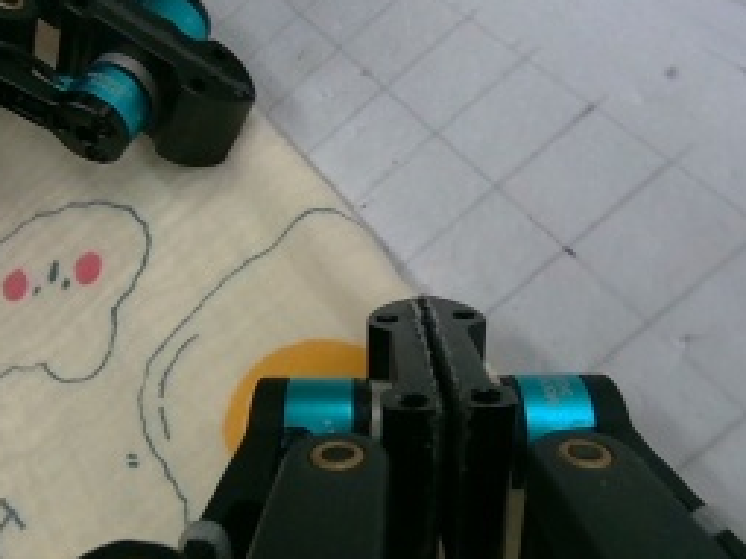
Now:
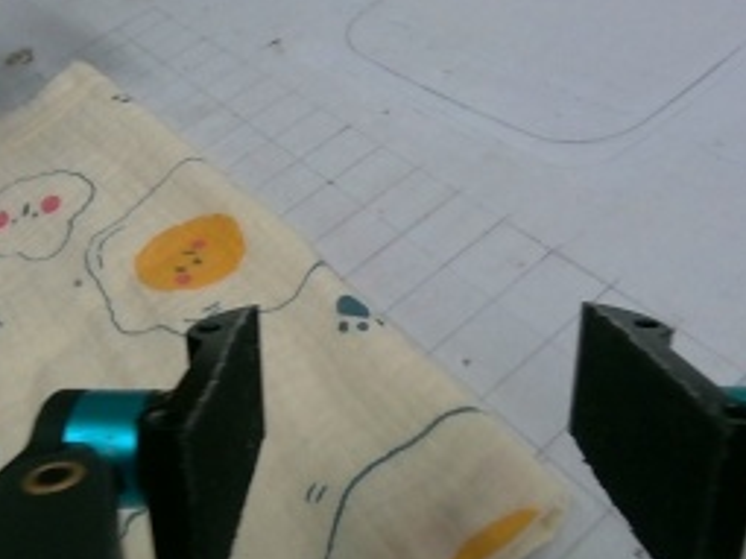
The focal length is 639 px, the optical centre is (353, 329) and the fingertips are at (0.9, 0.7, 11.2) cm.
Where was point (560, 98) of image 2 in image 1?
out of view
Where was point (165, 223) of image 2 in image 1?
[267, 340]
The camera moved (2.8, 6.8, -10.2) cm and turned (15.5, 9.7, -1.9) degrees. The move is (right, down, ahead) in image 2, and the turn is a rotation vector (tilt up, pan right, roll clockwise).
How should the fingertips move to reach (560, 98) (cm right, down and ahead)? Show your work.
Same point in image 1: out of view, so can't triangulate
Estimated depth ~ 21.7 cm
Right of the camera = (x - centre x) * depth / focal length = (560 - 353) * 21.7 / 639 = 7.0 cm
Down from the camera = (y - centre y) * depth / focal length = (98 - 329) * 21.7 / 639 = -7.8 cm
Offset = (right, down, depth) - fingertips = (7.0, -7.8, 21.7) - (0.9, 0.7, 11.2) = (6.1, -8.5, 10.5) cm
Between the fingers? no
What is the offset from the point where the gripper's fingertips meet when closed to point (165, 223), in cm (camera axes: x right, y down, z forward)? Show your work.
Same point in image 1: (267, 340)
Lens distortion: small
Without the rotation = (267, 340) rotated by (-15.5, -9.7, 1.9) degrees = (143, 517)
Parallax in y = 517 - 223 = 294 px
Pixels from centre = 517 - 329 = 188 px
Depth = (focal length * move down - pixels from centre * move ahead) / parallax = (639 * 6.8 - 188 * (-10.2)) / 294 = (4345.2 - (-1917.6)) / 294 = 6262.8 / 294 = 21.3 cm
Right of the camera = (x - centre x) * depth / focal length = (165 - 353) * 21.3 / 639 = -6.3 cm
Down from the camera = (y - centre y) * depth / focal length = (223 - 329) * 21.3 / 639 = -3.5 cm
Offset = (right, down, depth) - fingertips = (-6.3, -3.5, 21.3) - (0.9, 0.7, 11.2) = (-7.2, -4.2, 10.1) cm
Between the fingers? no
